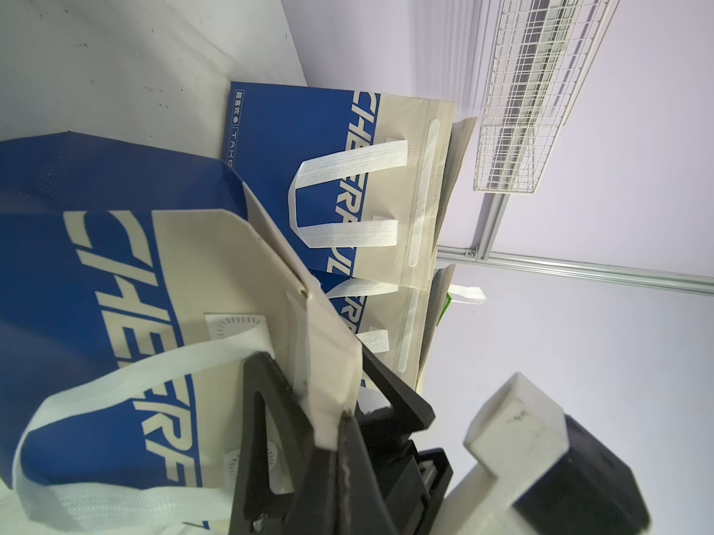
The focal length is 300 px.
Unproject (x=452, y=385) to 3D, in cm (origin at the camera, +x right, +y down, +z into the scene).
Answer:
(23.9, 28.0, 78.4)

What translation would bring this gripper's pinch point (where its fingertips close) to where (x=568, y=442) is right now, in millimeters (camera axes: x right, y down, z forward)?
(75, 5, 9)

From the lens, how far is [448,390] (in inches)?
30.71

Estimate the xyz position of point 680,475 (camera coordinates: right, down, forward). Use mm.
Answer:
(642, 387, 644)

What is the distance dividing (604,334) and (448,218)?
45.9 cm

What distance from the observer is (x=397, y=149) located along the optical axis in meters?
0.327

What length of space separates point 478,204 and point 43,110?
75.4cm

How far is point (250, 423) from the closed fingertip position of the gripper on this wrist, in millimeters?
64

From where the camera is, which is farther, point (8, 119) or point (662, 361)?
point (662, 361)

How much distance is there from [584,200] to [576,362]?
14.30 inches

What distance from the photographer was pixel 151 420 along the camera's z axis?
0.457 feet

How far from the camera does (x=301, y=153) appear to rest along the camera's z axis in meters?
0.343

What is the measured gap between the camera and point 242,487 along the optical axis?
132mm

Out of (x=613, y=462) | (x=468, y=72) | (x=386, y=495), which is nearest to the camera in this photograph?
(x=613, y=462)

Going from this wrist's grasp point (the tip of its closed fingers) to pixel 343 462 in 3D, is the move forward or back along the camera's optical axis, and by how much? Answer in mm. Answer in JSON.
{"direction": "back", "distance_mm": 22}

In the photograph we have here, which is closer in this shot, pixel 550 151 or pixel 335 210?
pixel 335 210

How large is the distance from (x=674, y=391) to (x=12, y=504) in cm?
107.8

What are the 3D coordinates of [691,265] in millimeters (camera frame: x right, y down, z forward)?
(775, -6, 748)

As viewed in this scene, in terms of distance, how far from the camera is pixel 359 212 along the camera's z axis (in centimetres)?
33.8

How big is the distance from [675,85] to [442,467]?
61.8 cm

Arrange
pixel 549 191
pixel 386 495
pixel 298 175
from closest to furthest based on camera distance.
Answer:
1. pixel 386 495
2. pixel 298 175
3. pixel 549 191

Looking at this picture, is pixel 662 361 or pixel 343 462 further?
pixel 662 361

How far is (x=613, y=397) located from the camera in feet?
2.357

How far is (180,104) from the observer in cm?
30.8

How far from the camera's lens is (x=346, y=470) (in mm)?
71

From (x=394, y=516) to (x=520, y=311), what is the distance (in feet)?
2.685

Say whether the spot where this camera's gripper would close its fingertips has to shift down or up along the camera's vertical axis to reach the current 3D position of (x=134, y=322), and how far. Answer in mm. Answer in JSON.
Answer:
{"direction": "up", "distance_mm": 26}
